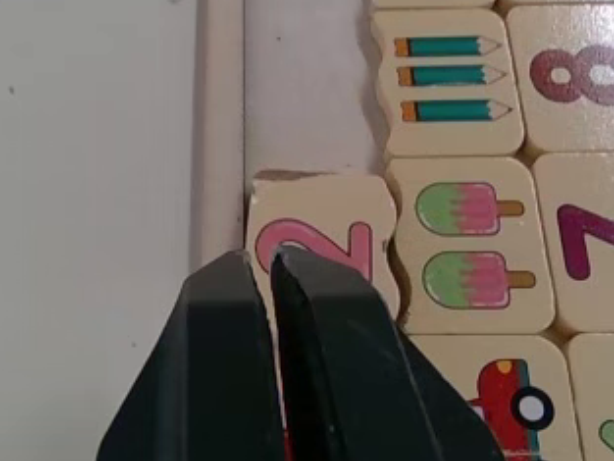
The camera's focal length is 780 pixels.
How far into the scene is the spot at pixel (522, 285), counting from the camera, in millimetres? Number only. 149
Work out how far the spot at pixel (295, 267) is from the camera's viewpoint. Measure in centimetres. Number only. 9.0
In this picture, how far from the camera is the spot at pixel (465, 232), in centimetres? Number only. 15.2
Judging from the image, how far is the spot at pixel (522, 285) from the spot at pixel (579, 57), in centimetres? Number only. 5.3
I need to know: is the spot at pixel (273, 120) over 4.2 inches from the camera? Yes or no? yes
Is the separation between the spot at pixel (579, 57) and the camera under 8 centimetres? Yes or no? no
